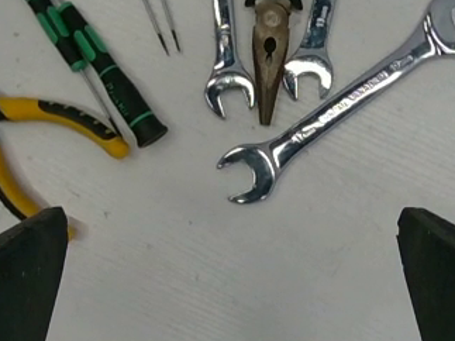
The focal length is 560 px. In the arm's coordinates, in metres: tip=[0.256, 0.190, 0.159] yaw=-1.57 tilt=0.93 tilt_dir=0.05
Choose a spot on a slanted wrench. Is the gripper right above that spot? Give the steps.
Slanted wrench: pixel (227, 76)
Where the gripper would land: (252, 205)
Gap right in the image ≈ -0.014 m
Gap up in the image ≈ 0.074 m
Image right, in the arm's axes = (cos(yaw), sin(yaw)) = (cos(-1.57), sin(-1.57)) = (0.001, -1.000)
Image up, in the arm's axes = (-sin(yaw), cos(yaw)) = (1.000, 0.001)
Move = gap right × image right + gap up × image up = -0.014 × (0.001, -1.000) + 0.074 × (1.000, 0.001) = (0.074, 0.014) m
New position = tip + move = (0.256, 0.190) + (0.074, 0.014) = (0.330, 0.204) m
Length of the move = √(0.074² + 0.014²) = 0.075 m
Lined up (within 0.02 m)? 0.075 ≥ 0.02, so no
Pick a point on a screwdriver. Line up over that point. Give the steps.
Screwdriver: pixel (71, 34)
Where the gripper would land: (252, 205)
Gap right in the image ≈ -0.104 m
Gap up in the image ≈ 0.099 m
Image right, in the arm's axes = (cos(yaw), sin(yaw)) = (cos(-1.57), sin(-1.57)) = (0.001, -1.000)
Image up, in the arm's axes = (-sin(yaw), cos(yaw)) = (1.000, 0.001)
Move = gap right × image right + gap up × image up = -0.104 × (0.001, -1.000) + 0.099 × (1.000, 0.001) = (0.099, 0.104) m
New position = tip + move = (0.256, 0.190) + (0.099, 0.104) = (0.355, 0.294) m
Length of the move = √(0.099² + 0.104²) = 0.144 m
Lined up already (within 0.02 m)? 0.144 ≥ 0.02, so no
